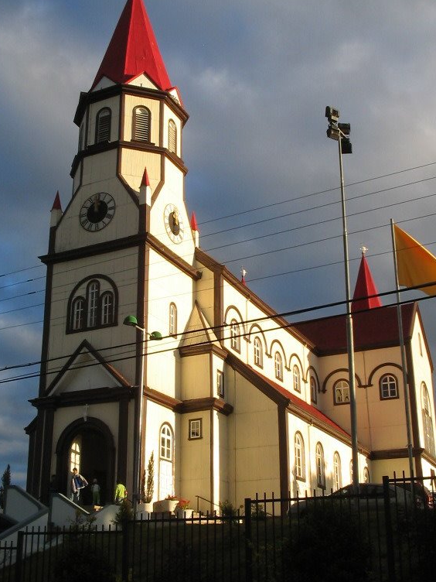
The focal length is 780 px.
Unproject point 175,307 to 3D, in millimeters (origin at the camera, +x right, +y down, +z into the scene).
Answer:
(-1784, 705, 33172)

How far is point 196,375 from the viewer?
3251 centimetres

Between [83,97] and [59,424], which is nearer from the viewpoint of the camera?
[59,424]

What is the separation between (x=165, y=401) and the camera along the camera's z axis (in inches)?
1207

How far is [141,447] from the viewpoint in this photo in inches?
1124

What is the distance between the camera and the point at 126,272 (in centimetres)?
3190

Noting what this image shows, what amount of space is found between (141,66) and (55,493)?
21.0m

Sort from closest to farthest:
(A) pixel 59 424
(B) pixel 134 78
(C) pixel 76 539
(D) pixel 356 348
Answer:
(C) pixel 76 539 → (A) pixel 59 424 → (B) pixel 134 78 → (D) pixel 356 348

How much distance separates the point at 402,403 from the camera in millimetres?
44181

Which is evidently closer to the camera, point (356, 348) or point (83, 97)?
point (83, 97)

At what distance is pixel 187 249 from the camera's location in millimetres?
35369

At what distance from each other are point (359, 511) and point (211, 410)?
18807 mm

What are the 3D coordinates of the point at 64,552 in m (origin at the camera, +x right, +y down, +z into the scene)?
(-2.90, 4.93, 14.72)

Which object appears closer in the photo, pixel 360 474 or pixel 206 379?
pixel 206 379

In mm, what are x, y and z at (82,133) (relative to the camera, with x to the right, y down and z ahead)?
(-6291, -7293, 36425)

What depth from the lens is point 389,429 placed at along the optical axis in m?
43.9

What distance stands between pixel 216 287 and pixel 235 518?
21720 mm

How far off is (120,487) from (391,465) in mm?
21509

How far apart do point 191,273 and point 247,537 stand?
22.1m

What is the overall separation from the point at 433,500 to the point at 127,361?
1831cm

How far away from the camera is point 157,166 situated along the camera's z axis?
34.9m

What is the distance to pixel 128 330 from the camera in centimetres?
3067

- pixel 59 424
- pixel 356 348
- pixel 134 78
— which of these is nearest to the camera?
pixel 59 424
